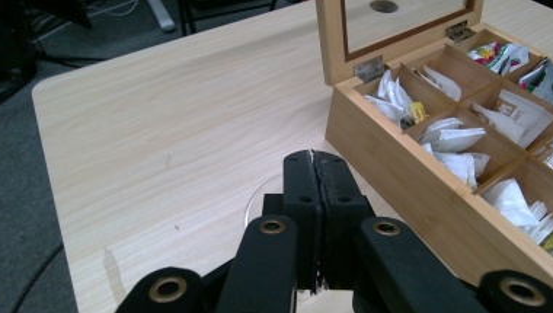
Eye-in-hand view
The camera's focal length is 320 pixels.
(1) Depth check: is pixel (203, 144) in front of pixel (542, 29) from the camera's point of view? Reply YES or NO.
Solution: YES
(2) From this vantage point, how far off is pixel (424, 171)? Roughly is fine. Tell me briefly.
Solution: Roughly 24 cm.
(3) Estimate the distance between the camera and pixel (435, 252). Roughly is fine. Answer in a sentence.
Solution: Its depth is about 27 cm.
